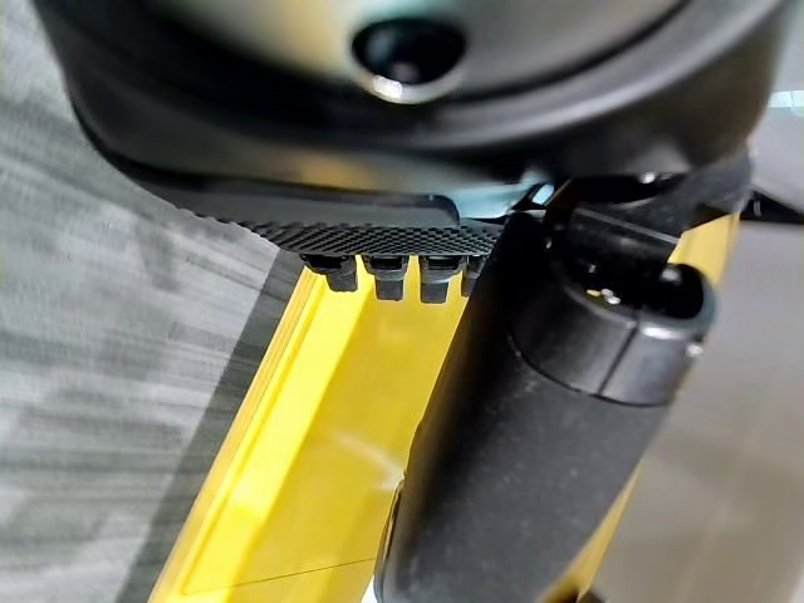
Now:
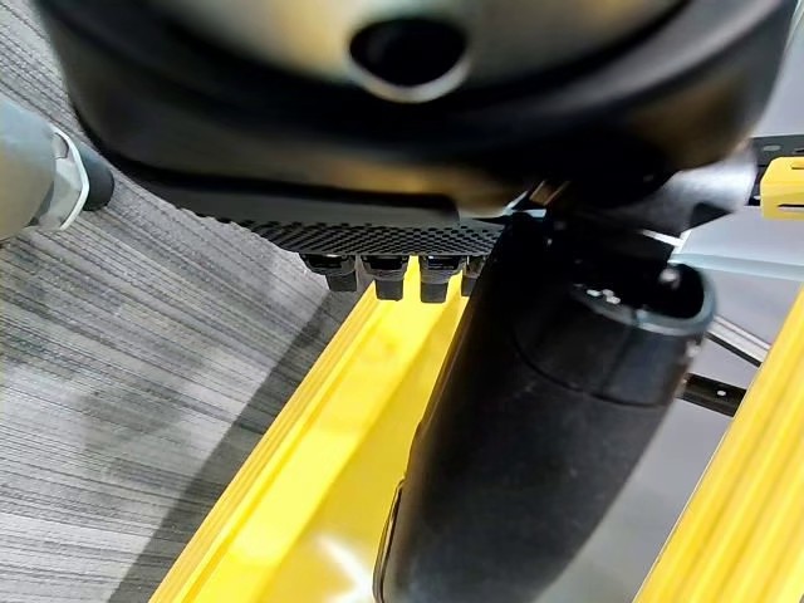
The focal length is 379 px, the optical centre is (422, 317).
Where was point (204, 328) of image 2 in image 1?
hidden
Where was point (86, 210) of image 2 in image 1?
hidden
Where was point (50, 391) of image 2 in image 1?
[104, 258]
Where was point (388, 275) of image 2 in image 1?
on the gripper
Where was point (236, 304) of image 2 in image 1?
hidden
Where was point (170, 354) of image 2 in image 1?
[198, 224]
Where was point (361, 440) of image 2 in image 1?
hidden
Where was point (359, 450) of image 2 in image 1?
hidden
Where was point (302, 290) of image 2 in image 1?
hidden
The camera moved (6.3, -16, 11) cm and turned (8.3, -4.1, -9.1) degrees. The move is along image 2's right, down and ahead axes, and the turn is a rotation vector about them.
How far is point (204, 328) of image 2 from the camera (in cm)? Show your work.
In image 1: hidden, so can't triangulate
Estimated depth ≈ 54.5 cm
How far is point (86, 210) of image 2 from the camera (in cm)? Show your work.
In image 1: hidden, so can't triangulate
Estimated depth ≈ 43.7 cm
